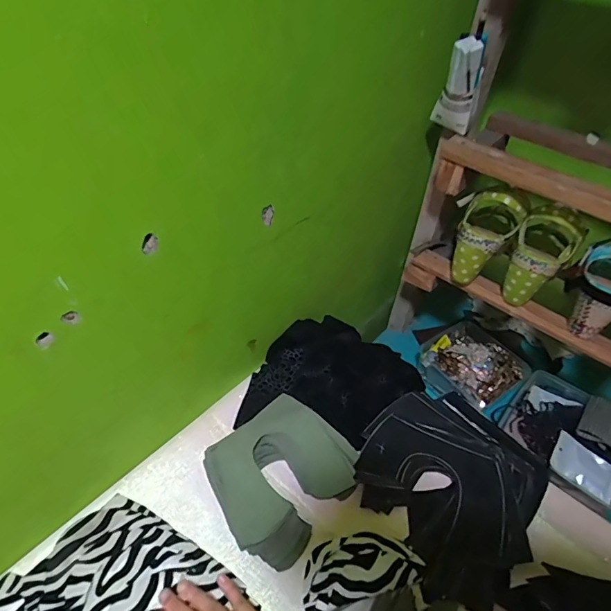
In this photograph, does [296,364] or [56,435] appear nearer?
[56,435]

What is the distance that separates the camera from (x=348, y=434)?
0.589 m

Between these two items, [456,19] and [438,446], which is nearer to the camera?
[438,446]

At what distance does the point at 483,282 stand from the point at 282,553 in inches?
18.99

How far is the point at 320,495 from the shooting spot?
1.749 feet

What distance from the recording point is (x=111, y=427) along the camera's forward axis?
1.606ft

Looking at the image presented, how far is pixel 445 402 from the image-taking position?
61.9 centimetres

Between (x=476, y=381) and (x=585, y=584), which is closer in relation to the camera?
(x=585, y=584)

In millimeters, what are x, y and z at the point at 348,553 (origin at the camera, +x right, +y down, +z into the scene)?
(48, 282, 491)

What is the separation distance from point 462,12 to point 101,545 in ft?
2.729

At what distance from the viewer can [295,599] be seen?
462mm

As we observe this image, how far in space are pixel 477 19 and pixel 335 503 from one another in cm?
62.0

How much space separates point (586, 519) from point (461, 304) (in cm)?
58.2

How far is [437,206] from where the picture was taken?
0.739 metres

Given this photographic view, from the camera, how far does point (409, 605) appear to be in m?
0.462

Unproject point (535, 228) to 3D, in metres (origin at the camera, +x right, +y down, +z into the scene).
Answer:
(0.395, -0.132, 0.740)

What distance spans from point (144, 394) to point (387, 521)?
325 millimetres

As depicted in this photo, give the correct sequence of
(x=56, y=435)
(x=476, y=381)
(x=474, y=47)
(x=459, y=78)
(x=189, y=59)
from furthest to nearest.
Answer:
(x=476, y=381)
(x=459, y=78)
(x=474, y=47)
(x=56, y=435)
(x=189, y=59)

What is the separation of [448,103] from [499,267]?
0.394 metres

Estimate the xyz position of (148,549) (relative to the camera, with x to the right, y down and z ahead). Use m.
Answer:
(-0.173, 0.269, 0.477)

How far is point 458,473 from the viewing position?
548 millimetres

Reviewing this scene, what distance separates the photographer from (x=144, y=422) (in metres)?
0.518

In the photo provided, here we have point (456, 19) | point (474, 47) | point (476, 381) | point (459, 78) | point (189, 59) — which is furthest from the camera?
point (476, 381)
